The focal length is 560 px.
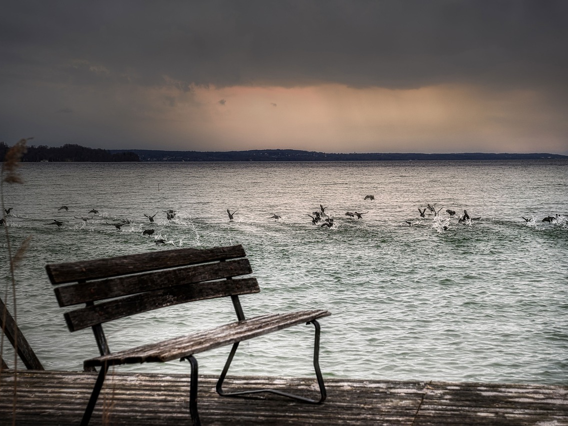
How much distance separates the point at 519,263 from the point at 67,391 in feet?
45.3

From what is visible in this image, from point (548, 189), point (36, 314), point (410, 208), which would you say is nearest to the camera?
point (36, 314)

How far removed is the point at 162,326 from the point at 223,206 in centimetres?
3139

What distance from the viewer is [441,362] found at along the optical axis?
24.1ft

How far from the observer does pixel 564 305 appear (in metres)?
10.7

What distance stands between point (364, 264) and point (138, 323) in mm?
7587

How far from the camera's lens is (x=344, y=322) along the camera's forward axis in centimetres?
926

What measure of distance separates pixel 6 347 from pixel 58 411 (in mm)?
5289

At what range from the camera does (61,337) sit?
870cm

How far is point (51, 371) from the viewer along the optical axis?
4351mm

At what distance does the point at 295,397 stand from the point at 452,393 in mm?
1079

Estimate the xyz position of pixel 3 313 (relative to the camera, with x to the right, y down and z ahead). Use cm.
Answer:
(-211, 75, 419)

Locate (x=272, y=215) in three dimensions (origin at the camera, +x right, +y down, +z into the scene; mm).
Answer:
(-659, 166, 30699)

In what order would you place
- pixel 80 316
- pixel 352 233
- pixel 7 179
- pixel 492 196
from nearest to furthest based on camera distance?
1. pixel 7 179
2. pixel 80 316
3. pixel 352 233
4. pixel 492 196

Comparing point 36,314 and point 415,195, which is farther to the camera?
point 415,195

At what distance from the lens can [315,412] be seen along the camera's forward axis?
3578 millimetres

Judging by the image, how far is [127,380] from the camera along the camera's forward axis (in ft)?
13.7

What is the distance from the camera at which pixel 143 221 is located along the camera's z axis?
29.2 meters

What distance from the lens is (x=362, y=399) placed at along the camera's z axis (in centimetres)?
376

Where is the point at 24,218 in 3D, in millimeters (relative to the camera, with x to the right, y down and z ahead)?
(-13934, 323, 29938)

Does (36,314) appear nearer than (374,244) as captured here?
Yes

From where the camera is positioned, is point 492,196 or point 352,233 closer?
point 352,233

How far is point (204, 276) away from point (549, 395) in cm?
249
